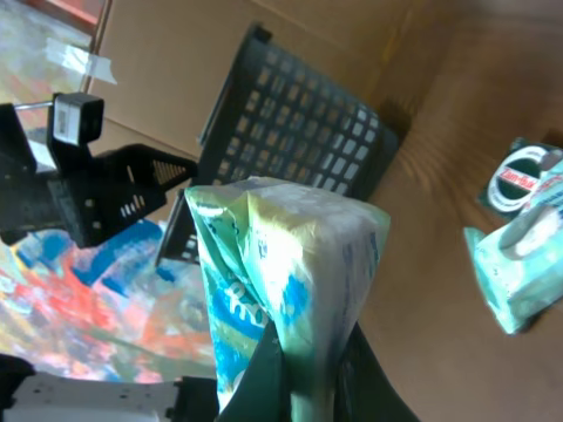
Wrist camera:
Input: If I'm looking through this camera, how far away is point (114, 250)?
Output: 109.3 cm
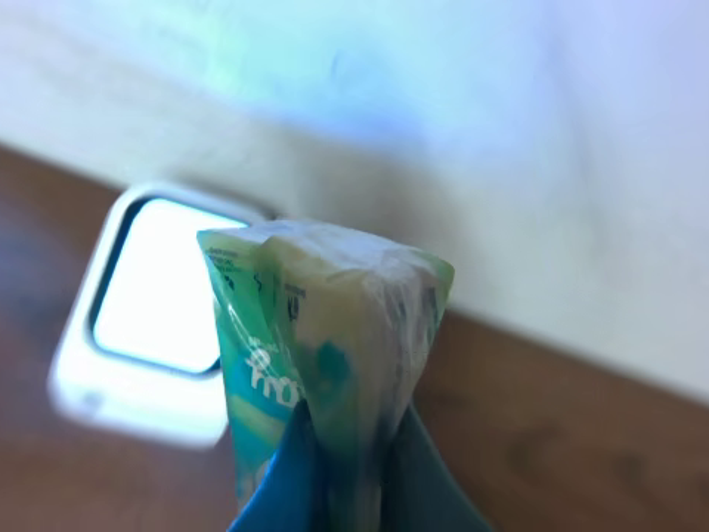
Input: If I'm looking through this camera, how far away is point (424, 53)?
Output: 20.6 cm
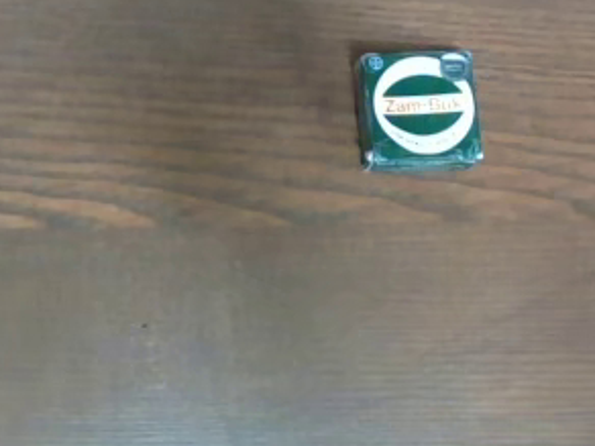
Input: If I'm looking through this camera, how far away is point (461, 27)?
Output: 40.3 cm
